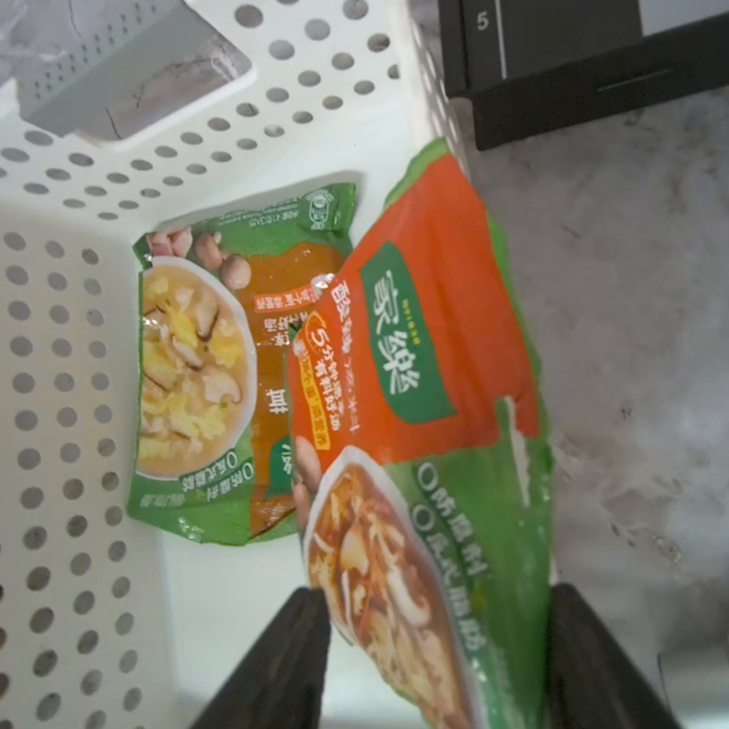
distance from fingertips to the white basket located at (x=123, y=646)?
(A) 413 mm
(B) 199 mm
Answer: (B)
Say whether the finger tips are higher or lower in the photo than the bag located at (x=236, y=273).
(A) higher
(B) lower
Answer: (B)
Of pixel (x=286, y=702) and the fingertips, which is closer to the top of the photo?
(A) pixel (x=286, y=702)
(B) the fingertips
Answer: (B)
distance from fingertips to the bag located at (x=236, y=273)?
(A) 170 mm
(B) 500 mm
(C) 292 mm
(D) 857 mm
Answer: (A)
